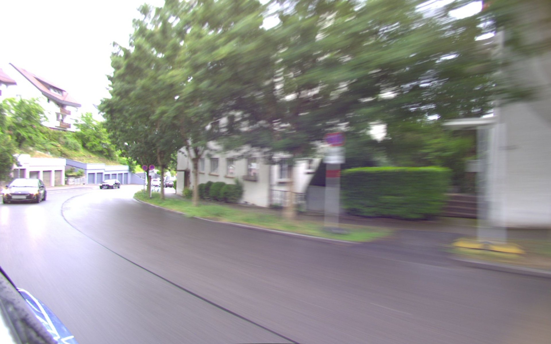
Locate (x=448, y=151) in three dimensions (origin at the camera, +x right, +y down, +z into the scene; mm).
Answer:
(7620, -801, 12304)

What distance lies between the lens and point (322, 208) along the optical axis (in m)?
12.8

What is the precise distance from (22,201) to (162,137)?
357 inches

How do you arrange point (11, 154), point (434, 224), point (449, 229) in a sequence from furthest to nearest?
1. point (11, 154)
2. point (434, 224)
3. point (449, 229)

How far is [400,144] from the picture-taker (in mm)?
8419

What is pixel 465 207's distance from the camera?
10.5 metres

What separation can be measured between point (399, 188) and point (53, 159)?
51.1 metres

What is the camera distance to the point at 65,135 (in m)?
56.6

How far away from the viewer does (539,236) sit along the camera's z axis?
7085 millimetres

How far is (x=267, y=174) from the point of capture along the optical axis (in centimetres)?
1555

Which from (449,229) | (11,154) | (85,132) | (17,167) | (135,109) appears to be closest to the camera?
(449,229)

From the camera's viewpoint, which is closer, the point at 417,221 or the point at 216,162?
the point at 417,221

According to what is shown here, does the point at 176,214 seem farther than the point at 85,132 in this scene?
No

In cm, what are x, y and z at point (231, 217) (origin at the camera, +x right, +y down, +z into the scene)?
(-161, 183, 1158)

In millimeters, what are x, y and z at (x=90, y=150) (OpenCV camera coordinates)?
(-39012, -4347, 61855)

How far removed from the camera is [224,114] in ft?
40.7

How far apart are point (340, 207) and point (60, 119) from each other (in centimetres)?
6490

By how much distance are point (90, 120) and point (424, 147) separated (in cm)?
6788

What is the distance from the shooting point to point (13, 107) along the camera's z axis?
37.9m

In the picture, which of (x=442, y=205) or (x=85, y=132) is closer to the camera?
(x=442, y=205)

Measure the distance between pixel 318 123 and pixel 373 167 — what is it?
4.31m

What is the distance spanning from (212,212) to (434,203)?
28.2 feet

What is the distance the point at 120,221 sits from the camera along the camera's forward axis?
35.1 feet
